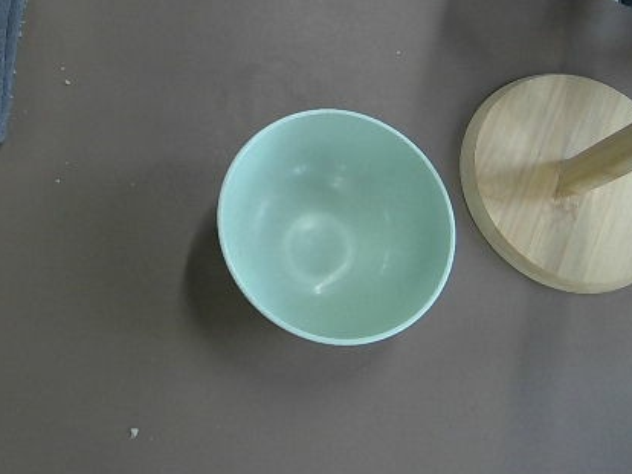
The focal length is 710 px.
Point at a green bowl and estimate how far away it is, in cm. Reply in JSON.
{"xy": [336, 213], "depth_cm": 43.8}
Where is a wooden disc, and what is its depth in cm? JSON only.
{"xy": [594, 240], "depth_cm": 45.2}
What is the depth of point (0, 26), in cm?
45.3
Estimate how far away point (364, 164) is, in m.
0.43
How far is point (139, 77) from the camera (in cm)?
46.8
